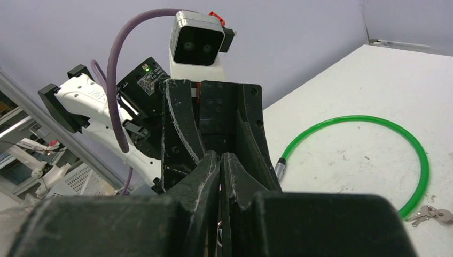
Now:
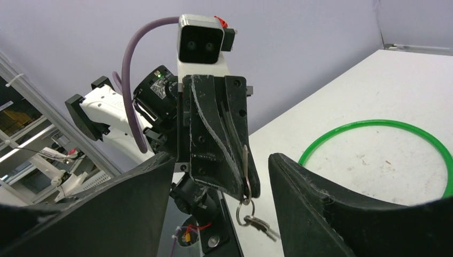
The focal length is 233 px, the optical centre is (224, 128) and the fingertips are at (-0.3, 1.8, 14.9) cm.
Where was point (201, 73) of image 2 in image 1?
[185, 77]
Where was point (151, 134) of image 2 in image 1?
[132, 127]
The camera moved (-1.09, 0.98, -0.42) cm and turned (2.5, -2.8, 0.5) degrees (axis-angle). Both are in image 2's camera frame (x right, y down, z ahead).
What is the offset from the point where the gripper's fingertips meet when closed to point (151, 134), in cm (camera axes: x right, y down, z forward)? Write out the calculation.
Match in image 1: (132, 127)
Lens distortion: small
Without the rotation = (132, 127) rotated by (-2.5, 2.8, -0.5) degrees = (145, 138)
Parallax in x = 145 - 151 = -6 px, too small to triangulate
Estimated depth: about 35.5 cm
Right of the camera = (x - centre x) * depth / focal length = (151 - 224) * 35.5 / 233 = -11.1 cm
Down from the camera = (y - centre y) * depth / focal length = (134 - 128) * 35.5 / 233 = 0.9 cm
From the fingertips = (right, down, depth) - fingertips = (-11.1, 0.9, 35.5) - (-0.3, 1.8, 14.9) = (-10.8, -0.9, 20.6) cm
Would the fingertips close on that exact spot? no
